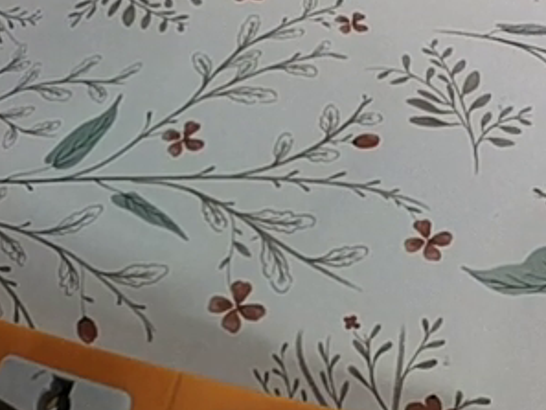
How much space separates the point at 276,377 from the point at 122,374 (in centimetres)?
4.3

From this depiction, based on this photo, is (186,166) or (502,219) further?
(186,166)

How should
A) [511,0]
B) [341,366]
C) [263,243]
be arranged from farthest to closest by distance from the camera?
[511,0]
[263,243]
[341,366]

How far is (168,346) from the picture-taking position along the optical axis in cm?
15.9

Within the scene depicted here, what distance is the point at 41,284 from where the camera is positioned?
175 mm

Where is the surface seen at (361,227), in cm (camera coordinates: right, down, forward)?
(2.4, 0.6, 17.3)

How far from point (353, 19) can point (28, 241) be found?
137 mm

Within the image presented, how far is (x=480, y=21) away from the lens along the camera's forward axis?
0.21 m

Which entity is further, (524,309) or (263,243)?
(263,243)

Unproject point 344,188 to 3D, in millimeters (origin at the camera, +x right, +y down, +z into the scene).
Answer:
(21, -5, 181)

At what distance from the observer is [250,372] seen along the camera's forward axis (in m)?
0.15

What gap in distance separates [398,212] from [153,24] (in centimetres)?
12.5

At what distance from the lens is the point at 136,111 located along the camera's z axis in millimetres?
209

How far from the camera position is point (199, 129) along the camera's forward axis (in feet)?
0.66

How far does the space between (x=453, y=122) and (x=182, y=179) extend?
0.09 meters

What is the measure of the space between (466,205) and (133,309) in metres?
0.10

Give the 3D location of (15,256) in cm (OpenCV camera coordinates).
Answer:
(-7.9, 1.6, 18.2)

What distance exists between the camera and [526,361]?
14.5 centimetres

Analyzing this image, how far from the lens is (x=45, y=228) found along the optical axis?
0.19m

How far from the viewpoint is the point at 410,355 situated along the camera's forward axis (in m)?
0.15

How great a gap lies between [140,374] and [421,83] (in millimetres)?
131

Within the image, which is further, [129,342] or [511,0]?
[511,0]

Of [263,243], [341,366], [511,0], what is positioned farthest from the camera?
[511,0]
